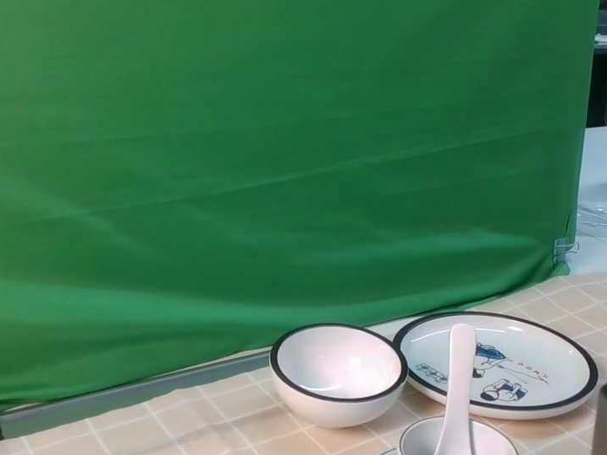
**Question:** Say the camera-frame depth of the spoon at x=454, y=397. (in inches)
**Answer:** 18.6

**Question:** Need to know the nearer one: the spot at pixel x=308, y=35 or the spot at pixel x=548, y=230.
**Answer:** spot at pixel x=308, y=35

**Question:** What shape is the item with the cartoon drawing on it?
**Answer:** Round and shallow

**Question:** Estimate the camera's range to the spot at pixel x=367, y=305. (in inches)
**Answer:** 31.6

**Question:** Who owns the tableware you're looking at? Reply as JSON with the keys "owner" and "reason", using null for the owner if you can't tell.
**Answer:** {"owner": null, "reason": "I can't tell who owns it from a photo."}

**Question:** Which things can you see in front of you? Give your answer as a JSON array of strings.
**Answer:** ["green fabric screen", "white bowl with a dark rim", "plate with a cartoon drawing", "white spoon", "small white bowl holding the spoon", "checked tablecloth"]

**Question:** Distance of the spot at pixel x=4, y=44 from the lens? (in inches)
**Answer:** 22.5

